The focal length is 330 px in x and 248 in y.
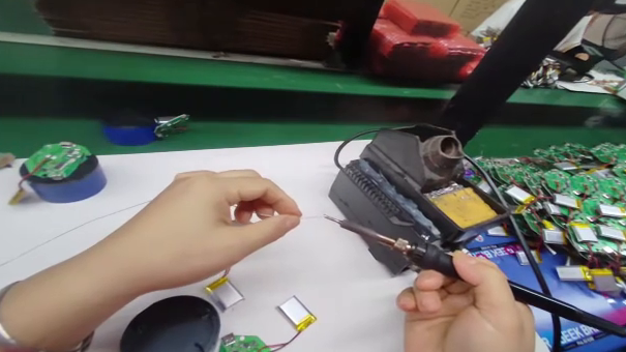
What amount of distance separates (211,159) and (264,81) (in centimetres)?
31.1

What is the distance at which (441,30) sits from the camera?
70.7cm

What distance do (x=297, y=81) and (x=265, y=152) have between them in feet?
1.028

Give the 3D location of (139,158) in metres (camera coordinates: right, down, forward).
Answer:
(-0.227, -0.033, 0.447)

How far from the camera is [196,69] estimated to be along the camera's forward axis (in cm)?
64.1

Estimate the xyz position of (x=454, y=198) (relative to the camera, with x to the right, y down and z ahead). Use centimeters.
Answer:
(13.4, 2.8, 30.3)

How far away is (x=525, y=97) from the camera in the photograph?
922mm

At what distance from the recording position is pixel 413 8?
70.3 centimetres

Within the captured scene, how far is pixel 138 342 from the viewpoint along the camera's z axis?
24.5 cm

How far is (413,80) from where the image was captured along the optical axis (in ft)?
2.468

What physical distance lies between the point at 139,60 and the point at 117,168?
1.230ft

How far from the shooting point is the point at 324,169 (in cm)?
41.7

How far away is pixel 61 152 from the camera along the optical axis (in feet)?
1.106

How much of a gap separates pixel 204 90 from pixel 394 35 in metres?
0.438

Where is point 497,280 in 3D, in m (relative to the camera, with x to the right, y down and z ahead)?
(0.114, 0.085, 0.201)

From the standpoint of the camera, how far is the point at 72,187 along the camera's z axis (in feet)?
1.094
